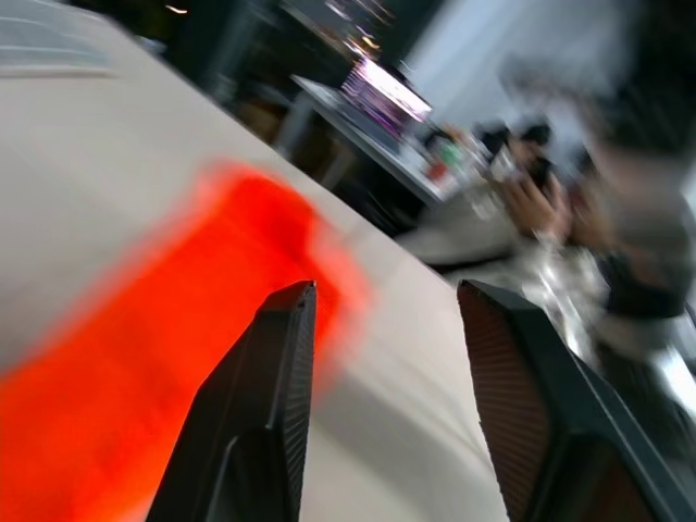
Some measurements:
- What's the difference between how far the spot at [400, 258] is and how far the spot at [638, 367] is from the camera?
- Just about 38.8cm.
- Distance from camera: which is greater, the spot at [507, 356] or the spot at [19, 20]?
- Looks like the spot at [19, 20].
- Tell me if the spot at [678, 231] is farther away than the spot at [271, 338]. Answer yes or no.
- Yes
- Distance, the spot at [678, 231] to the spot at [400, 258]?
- Approximately 45.4cm.
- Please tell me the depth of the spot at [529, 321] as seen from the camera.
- The camera is 7.4cm from the spot at [529, 321].
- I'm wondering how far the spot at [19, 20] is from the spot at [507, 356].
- Just about 58.0cm.
